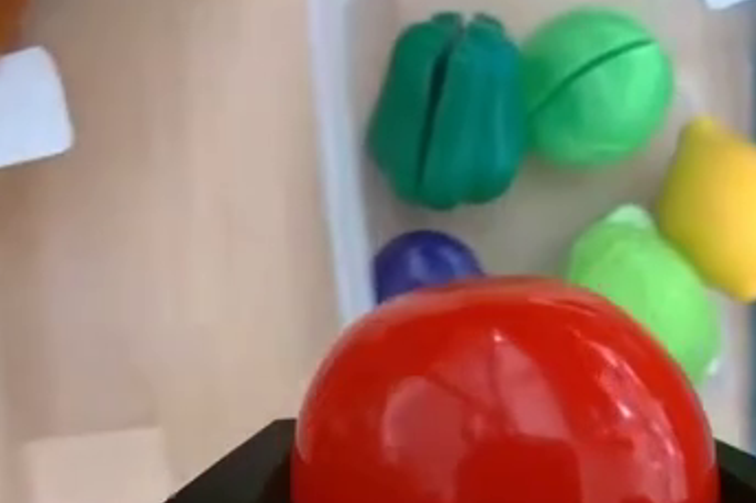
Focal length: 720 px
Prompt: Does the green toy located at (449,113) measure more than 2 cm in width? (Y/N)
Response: Y.

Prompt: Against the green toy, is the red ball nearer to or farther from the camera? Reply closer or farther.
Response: Closer.

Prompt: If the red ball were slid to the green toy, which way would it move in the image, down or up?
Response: Up.

